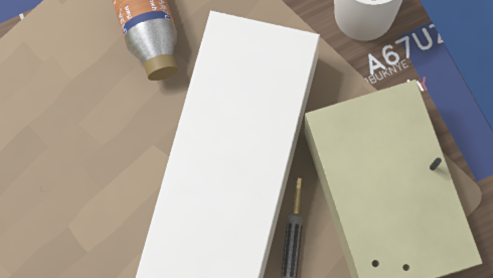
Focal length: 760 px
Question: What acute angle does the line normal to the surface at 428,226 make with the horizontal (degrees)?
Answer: About 90 degrees

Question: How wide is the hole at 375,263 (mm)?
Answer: About 6mm

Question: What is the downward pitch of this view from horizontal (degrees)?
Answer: About 75 degrees

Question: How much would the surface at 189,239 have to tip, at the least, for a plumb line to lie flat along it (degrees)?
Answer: About 90 degrees

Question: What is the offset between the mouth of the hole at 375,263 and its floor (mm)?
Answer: About 12mm

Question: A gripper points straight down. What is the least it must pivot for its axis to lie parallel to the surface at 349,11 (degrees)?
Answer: About 1 degree

